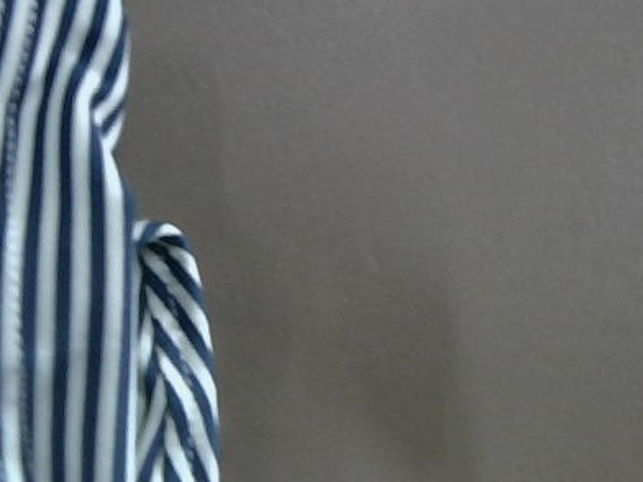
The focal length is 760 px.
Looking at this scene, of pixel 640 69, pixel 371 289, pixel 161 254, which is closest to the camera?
pixel 161 254

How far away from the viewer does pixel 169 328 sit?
6.61 inches

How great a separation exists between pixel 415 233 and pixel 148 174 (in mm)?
67

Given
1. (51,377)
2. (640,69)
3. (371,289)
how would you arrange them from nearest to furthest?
1. (51,377)
2. (371,289)
3. (640,69)

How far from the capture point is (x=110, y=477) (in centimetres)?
14.8

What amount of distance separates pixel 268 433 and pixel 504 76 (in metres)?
0.107

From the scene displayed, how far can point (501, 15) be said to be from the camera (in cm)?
19.8

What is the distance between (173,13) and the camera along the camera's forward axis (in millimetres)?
177

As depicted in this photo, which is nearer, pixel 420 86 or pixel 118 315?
pixel 118 315

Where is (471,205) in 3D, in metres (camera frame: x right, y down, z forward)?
(0.038, -0.009, 0.194)

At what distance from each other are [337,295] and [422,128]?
1.86 inches

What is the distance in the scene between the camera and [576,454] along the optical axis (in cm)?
19.8

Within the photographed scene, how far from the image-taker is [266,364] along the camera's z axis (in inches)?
7.05

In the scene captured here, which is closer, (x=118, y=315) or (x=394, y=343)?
(x=118, y=315)

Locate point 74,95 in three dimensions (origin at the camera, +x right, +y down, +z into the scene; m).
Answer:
(-0.049, -0.029, 0.146)

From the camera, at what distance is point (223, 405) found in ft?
0.579

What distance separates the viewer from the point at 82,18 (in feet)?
0.492

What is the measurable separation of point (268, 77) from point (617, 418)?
4.83 inches

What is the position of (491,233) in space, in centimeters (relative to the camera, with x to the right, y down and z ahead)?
(4.3, -0.2, 19.5)

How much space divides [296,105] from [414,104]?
0.100 feet

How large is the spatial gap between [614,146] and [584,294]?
0.040 metres

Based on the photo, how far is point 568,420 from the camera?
0.649ft

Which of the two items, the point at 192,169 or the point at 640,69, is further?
the point at 640,69
